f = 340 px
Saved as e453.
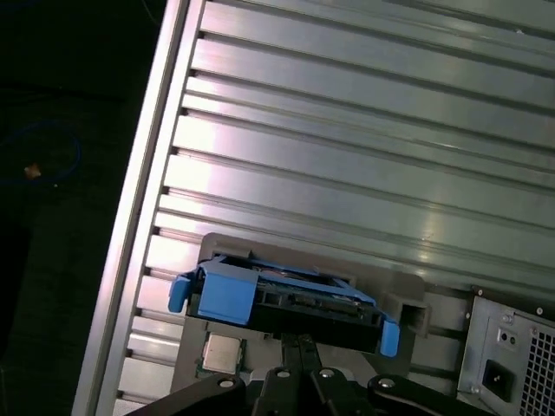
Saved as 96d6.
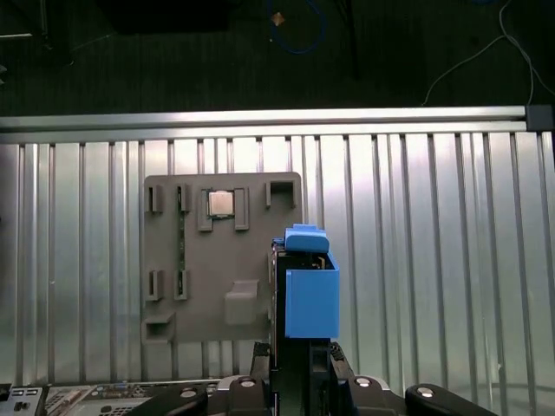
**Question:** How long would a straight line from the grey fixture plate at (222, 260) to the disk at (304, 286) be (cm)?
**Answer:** 33.4 centimeters

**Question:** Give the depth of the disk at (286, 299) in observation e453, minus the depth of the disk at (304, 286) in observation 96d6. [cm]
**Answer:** 5.5 centimeters

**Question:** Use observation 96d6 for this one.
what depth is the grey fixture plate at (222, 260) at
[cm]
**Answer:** 44.5 centimeters

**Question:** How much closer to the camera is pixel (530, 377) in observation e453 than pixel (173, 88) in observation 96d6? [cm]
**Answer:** 101.7 centimeters

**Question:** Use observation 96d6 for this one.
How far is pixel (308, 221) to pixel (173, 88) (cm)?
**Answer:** 103.9 centimeters

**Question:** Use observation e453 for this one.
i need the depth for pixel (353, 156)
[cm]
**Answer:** 33.7 centimeters

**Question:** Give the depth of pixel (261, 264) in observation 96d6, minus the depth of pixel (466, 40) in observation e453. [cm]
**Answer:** 10.5 centimeters

